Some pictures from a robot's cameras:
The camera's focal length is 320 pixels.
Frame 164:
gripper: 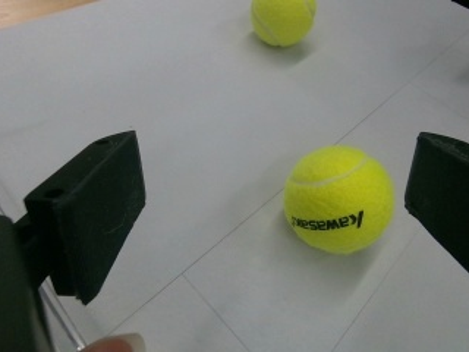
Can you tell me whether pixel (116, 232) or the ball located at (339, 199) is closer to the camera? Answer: Pixel (116, 232)
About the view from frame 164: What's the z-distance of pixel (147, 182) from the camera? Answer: 22.6 centimetres
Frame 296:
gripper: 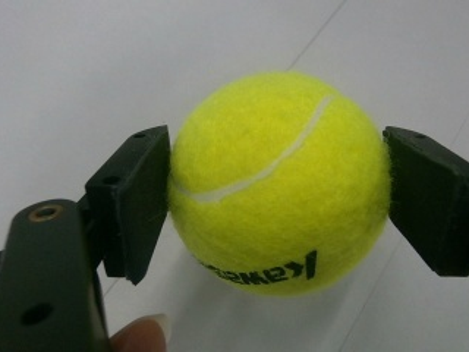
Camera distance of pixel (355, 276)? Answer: 13.4 centimetres
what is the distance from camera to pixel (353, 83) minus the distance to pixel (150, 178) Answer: 7.2 centimetres
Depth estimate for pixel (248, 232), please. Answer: 8.1 centimetres
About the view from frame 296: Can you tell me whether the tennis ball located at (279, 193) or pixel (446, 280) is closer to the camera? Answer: The tennis ball located at (279, 193)
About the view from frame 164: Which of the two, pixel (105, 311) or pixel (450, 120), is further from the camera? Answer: Pixel (450, 120)
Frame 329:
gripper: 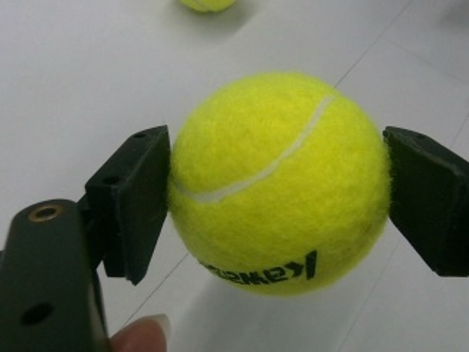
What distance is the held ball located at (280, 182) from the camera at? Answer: 7.9 centimetres
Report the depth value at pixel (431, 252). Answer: 8.3 centimetres
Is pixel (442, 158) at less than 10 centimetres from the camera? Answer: Yes
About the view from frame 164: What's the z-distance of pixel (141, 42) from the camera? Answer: 32.2 centimetres
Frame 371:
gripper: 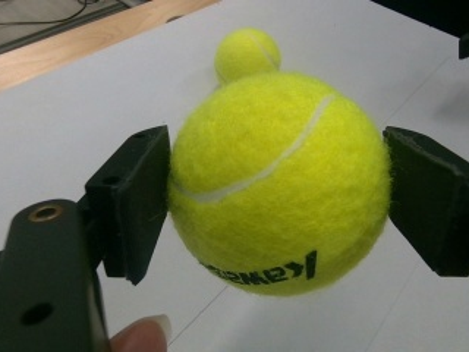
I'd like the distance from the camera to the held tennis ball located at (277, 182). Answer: 8.0 centimetres
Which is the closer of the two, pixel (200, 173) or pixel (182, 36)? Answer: Pixel (200, 173)
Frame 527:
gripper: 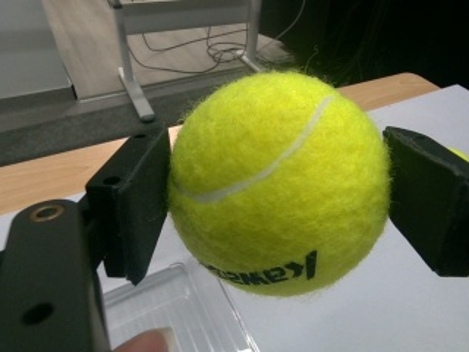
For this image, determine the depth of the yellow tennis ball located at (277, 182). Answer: 7.9 centimetres
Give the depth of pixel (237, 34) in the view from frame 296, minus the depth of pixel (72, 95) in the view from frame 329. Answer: -4.9 centimetres
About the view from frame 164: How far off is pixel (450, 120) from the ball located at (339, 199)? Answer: 21.7 centimetres
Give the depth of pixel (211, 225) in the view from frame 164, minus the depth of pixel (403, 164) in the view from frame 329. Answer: 11.8 centimetres
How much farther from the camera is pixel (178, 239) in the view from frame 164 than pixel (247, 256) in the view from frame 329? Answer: 11.9 centimetres
